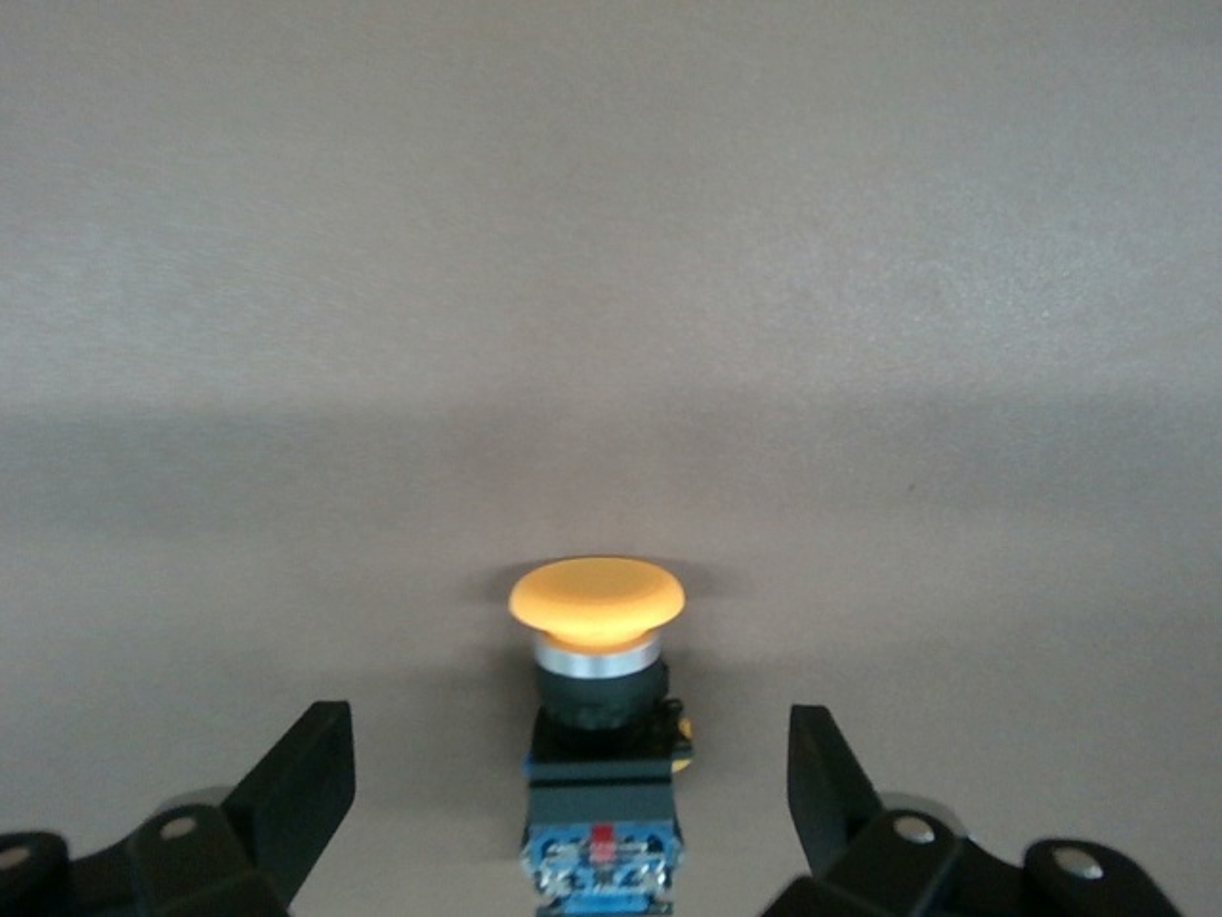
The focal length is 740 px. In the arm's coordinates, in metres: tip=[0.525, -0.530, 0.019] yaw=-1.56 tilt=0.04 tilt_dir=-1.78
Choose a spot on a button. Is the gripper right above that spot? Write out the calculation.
Button: pixel (596, 711)
Where the gripper would land: (570, 746)
Gap right in the picture ≈ 0.006 m
Gap up in the picture ≈ 0.008 m
Picture right, in the arm's axes = (cos(yaw), sin(yaw)) = (cos(-1.56), sin(-1.56)) = (0.011, -1.000)
Picture up, in the arm's axes = (-sin(yaw), cos(yaw)) = (1.000, 0.011)
Move = gap right × picture right + gap up × picture up = 0.006 × (0.011, -1.000) + 0.008 × (1.000, 0.011) = (0.008, -0.006) m
Target = tip + move = (0.525, -0.530) + (0.008, -0.006) = (0.533, -0.536) m
Distance to move = √(0.008² + (-0.006)²) = 0.010 m
Lined up (within 0.02 m)? 0.010 < 0.02, so yes
